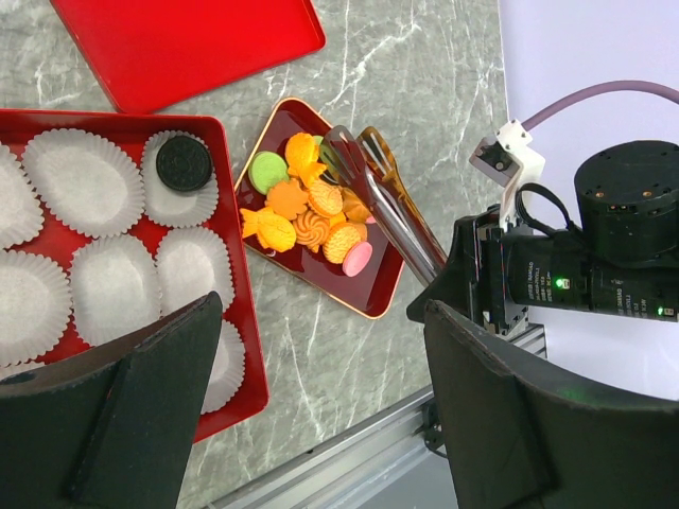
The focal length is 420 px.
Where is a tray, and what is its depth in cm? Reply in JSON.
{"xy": [128, 132], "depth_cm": 31.4}
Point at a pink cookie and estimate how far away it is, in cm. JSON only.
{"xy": [357, 259], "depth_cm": 47.4}
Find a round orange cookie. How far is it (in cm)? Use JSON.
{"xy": [312, 228], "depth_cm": 42.8}
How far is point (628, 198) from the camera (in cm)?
22.1
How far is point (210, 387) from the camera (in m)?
0.368
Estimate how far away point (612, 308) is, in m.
0.277
